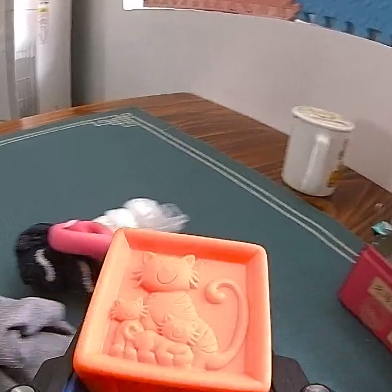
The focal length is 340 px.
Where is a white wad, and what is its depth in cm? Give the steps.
Location: (146, 213)
Edge pixels: (102, 214), (187, 215)
Size in the image = √((187 − 102)² + (215 − 214)²) = 85 px
Physical size ≈ 7.6 cm
Depth = focal length × physical size / size in the image = 340 × 7.6 / 85 = 30.4 cm
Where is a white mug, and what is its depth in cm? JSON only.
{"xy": [317, 150], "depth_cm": 37.1}
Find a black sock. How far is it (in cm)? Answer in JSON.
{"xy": [44, 260], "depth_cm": 24.1}
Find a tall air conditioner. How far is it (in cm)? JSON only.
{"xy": [11, 1], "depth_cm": 85.6}
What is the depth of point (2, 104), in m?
1.111
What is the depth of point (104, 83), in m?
1.229
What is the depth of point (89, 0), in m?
1.127
